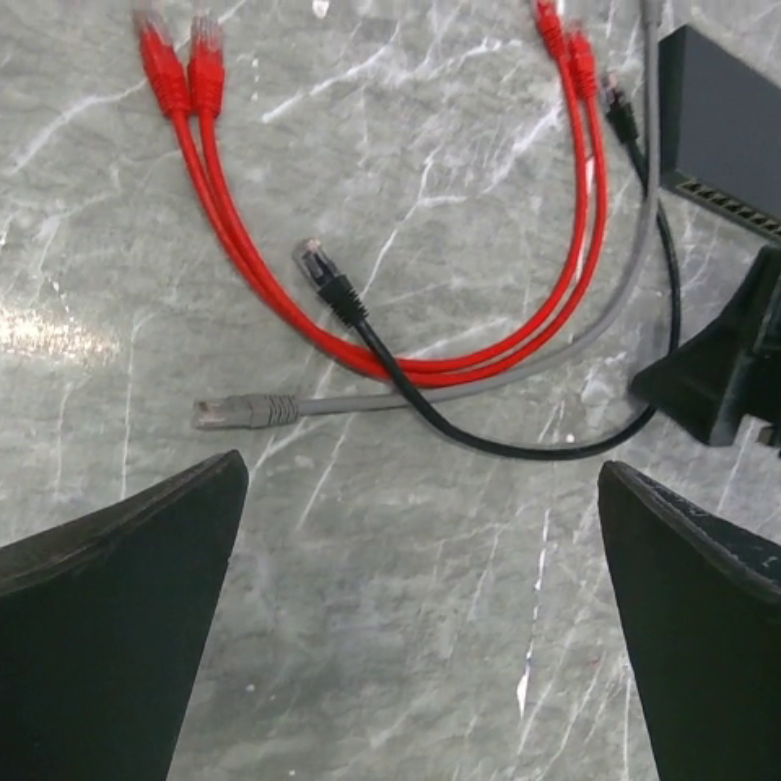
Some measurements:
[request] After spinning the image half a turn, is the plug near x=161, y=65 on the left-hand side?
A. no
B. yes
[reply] A
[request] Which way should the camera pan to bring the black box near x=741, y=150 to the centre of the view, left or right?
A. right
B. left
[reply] A
